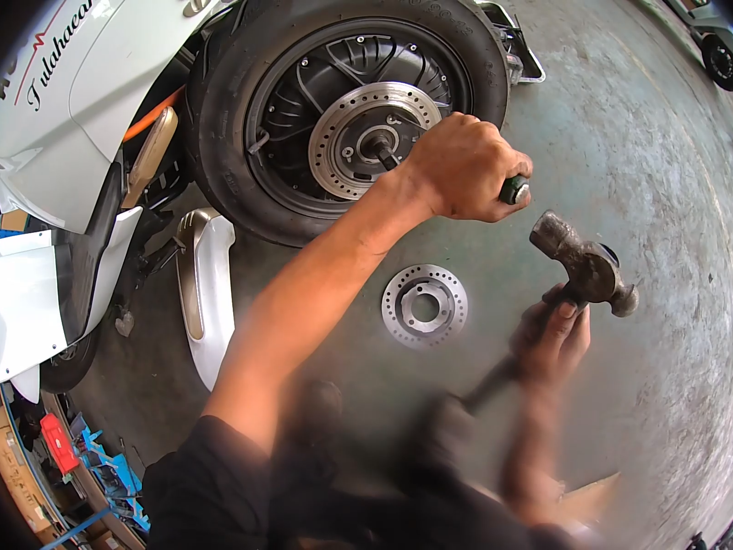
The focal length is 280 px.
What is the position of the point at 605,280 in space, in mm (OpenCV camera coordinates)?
(179, 2, 155)

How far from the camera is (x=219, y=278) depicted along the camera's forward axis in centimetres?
59.8

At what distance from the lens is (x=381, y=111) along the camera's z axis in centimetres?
28.9

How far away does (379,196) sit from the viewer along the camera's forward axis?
0.229 m

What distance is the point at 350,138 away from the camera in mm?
308

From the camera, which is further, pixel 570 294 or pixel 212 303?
pixel 212 303

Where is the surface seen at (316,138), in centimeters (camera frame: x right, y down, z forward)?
(-5.8, -15.3, 28.7)

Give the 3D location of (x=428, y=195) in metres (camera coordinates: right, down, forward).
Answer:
(0.049, -0.064, 0.217)

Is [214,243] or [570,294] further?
[214,243]

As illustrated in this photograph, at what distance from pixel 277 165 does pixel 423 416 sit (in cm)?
55.8

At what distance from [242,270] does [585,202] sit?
0.846 metres

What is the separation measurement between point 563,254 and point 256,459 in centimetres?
29.3

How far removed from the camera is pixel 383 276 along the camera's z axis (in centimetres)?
58.1

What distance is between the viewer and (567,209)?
0.519 m

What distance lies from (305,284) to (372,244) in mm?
66

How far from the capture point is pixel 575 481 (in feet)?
1.449

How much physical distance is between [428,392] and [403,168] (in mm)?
484

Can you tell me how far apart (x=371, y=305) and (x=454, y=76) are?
45.2 cm

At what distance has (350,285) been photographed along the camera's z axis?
0.242 meters

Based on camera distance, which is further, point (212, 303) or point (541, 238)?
point (212, 303)

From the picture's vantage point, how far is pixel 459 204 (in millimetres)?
213
